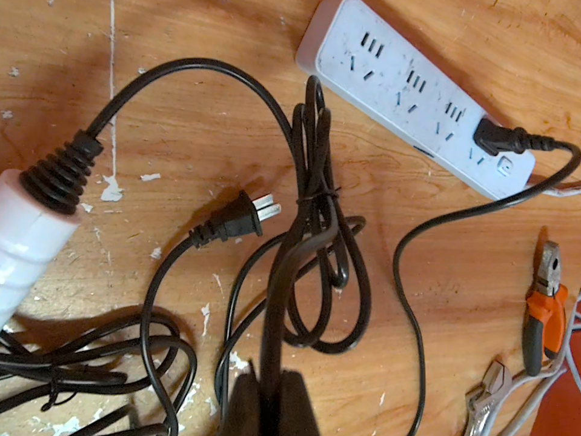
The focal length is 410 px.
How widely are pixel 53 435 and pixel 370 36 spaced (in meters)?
0.28

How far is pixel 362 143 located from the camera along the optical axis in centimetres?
28.1

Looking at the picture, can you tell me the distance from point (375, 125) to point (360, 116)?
0.01m

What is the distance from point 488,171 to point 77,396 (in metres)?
0.31

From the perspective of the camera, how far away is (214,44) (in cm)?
20.7

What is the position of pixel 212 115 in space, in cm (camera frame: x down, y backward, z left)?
(-5.4, -22.0, 4.4)

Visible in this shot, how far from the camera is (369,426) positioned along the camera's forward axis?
0.40m

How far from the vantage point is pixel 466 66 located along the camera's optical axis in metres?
0.31

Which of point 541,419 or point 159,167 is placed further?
point 541,419

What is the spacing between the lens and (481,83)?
1.053 ft

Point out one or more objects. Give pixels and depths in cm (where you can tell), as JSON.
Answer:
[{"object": "black cord", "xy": [307, 216]}, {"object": "loose plug", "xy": [240, 219], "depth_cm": 22.9}]

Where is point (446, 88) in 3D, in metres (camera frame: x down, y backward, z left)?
(-0.081, -0.265, -0.102)

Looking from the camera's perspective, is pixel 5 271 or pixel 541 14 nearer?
pixel 5 271

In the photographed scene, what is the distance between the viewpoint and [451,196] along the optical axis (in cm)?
34.7

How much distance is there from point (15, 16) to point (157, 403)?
0.22 meters

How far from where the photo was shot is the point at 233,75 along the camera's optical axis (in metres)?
0.21

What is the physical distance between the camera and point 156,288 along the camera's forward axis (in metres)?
0.23

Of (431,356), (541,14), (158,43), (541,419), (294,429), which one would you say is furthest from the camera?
(541,419)
